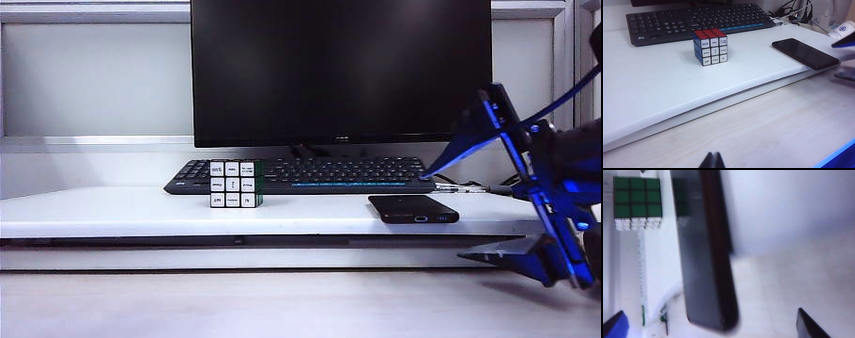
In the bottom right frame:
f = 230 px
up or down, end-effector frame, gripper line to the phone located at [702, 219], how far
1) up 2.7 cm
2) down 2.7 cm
1
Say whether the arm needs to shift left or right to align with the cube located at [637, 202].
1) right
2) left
2
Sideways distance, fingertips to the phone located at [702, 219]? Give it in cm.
Left 0.7 cm.
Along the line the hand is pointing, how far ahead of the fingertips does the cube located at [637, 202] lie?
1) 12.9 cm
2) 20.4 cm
2
